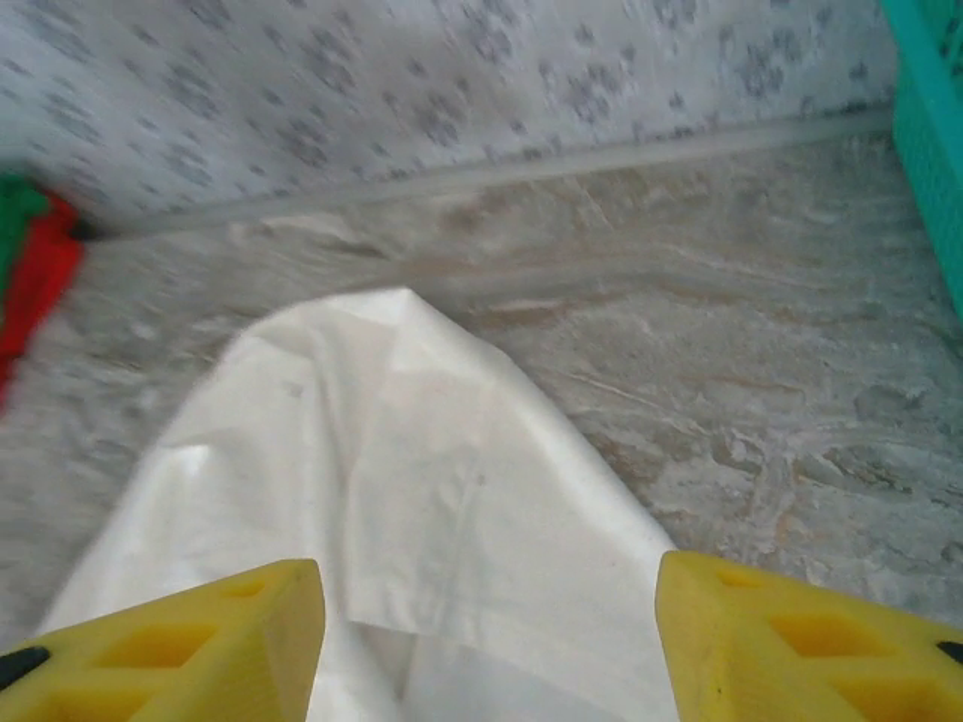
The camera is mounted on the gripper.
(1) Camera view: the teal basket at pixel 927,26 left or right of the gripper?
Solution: My answer: right.
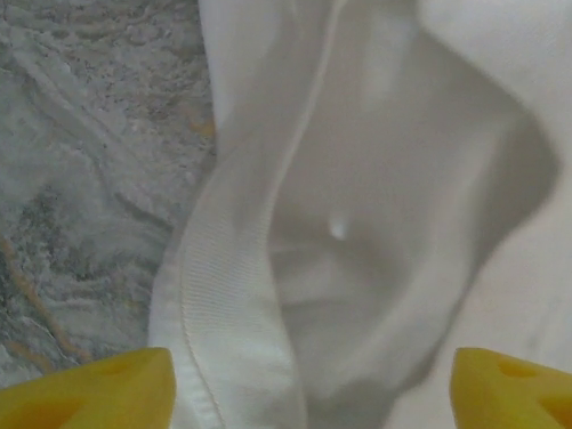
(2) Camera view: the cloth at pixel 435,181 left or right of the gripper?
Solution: My answer: right.
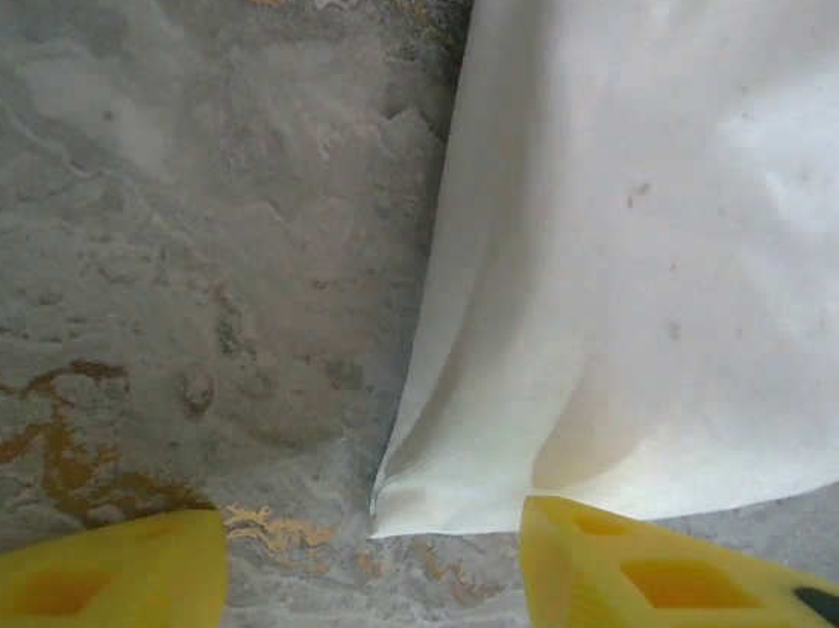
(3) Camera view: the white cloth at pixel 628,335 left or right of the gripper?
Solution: My answer: right.
